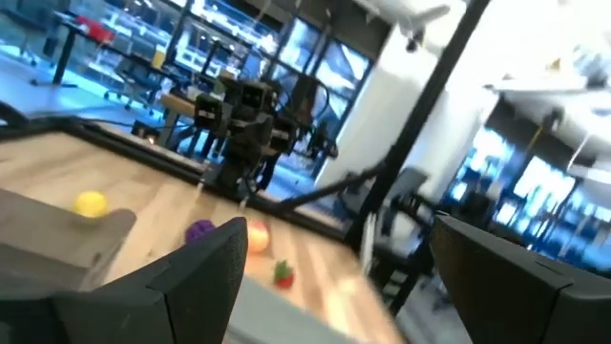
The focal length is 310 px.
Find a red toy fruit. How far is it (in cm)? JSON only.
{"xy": [283, 270], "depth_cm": 49.0}
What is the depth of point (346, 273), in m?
0.663
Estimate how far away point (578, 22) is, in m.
2.815
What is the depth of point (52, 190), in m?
0.444
